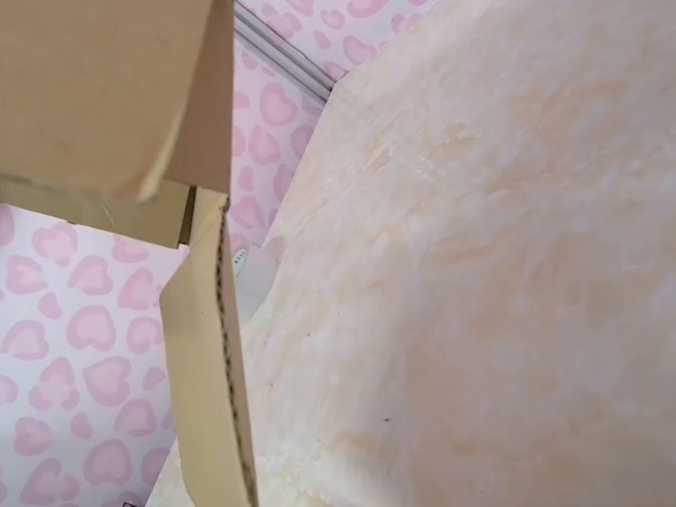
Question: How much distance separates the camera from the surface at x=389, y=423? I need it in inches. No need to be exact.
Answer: 14

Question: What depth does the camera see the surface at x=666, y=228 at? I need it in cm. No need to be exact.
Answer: 28

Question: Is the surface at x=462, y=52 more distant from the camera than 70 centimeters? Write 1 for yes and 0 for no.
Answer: 0

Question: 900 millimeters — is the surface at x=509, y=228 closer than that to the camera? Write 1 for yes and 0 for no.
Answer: 1

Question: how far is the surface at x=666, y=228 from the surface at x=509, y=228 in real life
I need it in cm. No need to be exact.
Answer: 10

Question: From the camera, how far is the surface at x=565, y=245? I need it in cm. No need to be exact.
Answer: 32

